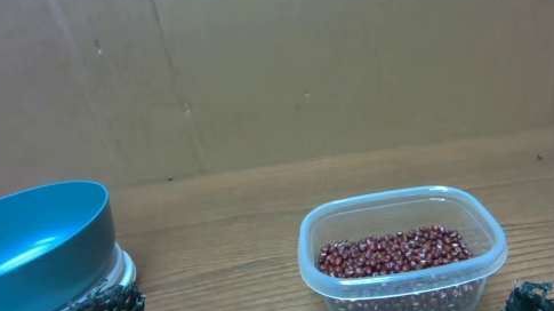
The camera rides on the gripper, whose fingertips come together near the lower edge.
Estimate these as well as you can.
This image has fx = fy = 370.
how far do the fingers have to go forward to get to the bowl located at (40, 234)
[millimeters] Measured along the approach axis, the fingertips are short of the bowl located at (40, 234) by 260 mm.
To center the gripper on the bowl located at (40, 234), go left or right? To reach the bowl located at (40, 234), the hand has to go left.
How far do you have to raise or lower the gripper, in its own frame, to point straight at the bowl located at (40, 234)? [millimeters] The up/down move of the end effector in its own frame that lines it up with the bowl located at (40, 234) is 159 mm down.
